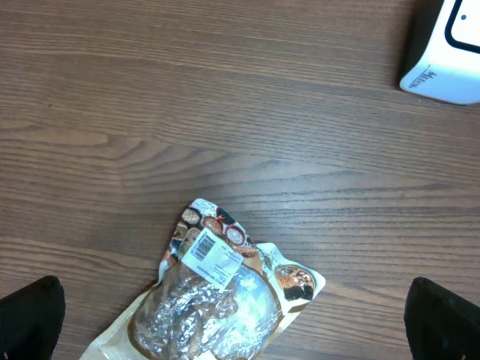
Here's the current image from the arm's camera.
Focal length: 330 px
Report fingertip-to-packet range. Roughly is fine.
22 centimeters
